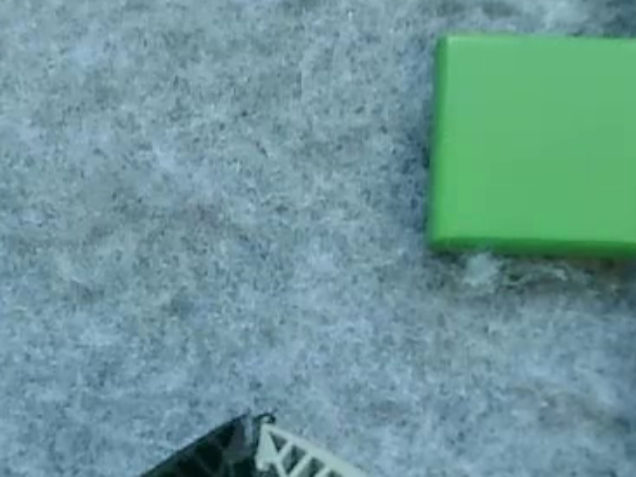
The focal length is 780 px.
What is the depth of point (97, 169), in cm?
13.7
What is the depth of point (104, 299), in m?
0.135
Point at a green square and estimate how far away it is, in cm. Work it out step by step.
Position in the image: (543, 143)
Endpoints: (539, 253), (547, 35)
Span in the image = sqrt((547 - 539)**2 + (253 - 35)**2) = 218 px
True span ~ 3.5 cm
Depth = focal length * true span / span in the image = 780 * 3.5 / 218 = 12.5 cm
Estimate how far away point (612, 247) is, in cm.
12.3
